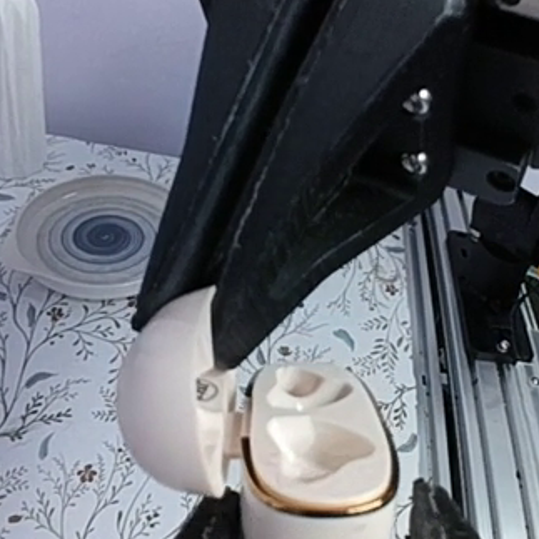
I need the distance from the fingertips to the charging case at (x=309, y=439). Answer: 0.8 in.
